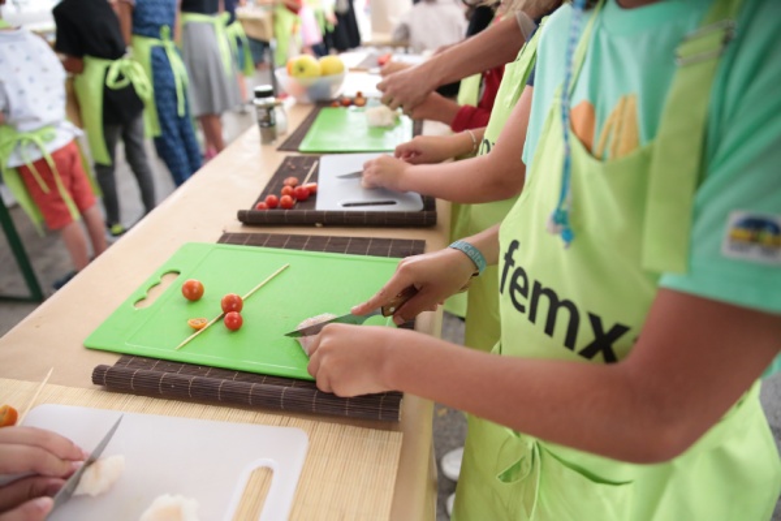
[request] Distance from camera: which is greater, the wooden skewer at 223,314 or pixel 176,224?
[reply] Pixel 176,224.
[request] please estimate depth for pixel 530,332
In inches, please.
[reply] 23.4 inches.
[request] If I'm looking through this camera, how far away is the kitchen knife at 358,318 in inches?
[reply] 28.2 inches.
[request] Could you estimate how far the brown bamboo mat at 251,382 is from the camera in inches?
[reply] 26.0 inches.
[request] What distance is pixel 130,395 from the camera at in inches?
[reply] 26.3 inches.
